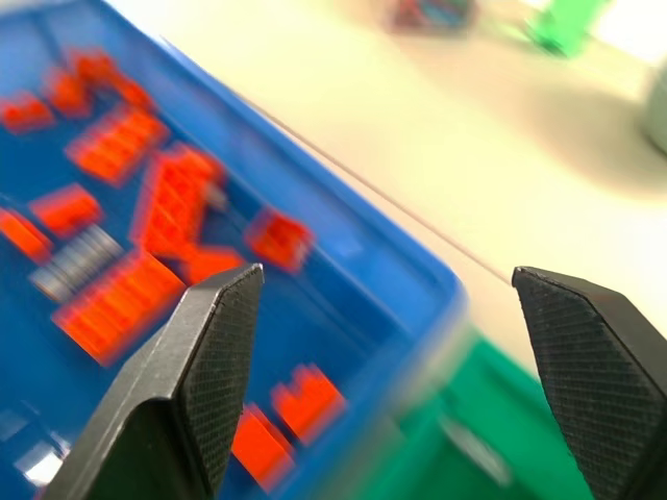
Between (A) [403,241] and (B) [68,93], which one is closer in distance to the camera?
(A) [403,241]

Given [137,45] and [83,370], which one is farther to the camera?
[137,45]

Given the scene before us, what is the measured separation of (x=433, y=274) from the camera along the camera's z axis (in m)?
0.201

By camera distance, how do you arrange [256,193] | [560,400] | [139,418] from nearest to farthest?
1. [139,418]
2. [560,400]
3. [256,193]

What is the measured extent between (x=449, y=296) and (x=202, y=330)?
14.7cm

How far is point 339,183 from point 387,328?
0.277 feet

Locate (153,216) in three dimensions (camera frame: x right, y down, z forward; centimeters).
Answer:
(-10.4, -2.0, 24.4)

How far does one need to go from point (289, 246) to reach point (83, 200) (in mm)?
132

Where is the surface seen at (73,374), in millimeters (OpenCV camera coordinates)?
(-125, 62, 199)

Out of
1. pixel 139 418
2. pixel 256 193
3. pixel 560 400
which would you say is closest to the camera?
pixel 139 418

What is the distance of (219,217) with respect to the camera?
0.256m

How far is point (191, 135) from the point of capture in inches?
11.22

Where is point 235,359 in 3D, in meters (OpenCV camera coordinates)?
(-0.018, 0.021, 0.079)

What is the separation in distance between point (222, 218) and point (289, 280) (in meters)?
0.059

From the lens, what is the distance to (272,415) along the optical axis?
192 mm

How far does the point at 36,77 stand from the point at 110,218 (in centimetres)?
14.0

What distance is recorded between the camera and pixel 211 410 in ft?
0.220

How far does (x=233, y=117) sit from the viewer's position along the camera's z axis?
23.6 centimetres

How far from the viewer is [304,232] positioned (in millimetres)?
247

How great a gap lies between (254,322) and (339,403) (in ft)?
0.380

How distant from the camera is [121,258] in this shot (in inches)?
9.25

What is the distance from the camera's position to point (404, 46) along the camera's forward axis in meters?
0.423

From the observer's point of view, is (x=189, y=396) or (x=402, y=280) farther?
(x=402, y=280)
